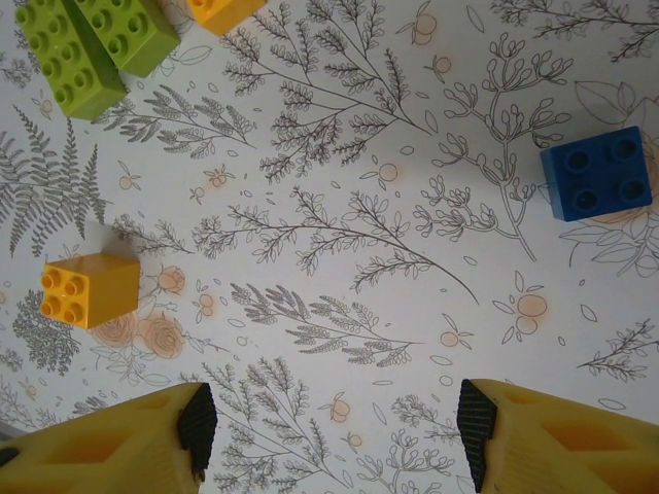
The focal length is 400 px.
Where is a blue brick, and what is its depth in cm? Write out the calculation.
Pixel: (597, 173)
Opposite edges: (589, 137), (605, 213)
Size in pixels = sqrt((605 - 589)^2 + (213 - 137)^2) = 78 px
Actual size ≈ 3.1 cm
Depth = focal length * actual size / size in pixels = 400 * 3.1 / 78 = 15.9 cm
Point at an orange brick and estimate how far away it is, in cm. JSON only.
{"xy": [91, 290], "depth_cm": 21.7}
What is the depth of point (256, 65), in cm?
21.0
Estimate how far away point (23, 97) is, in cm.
25.5
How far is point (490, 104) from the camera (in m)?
0.18
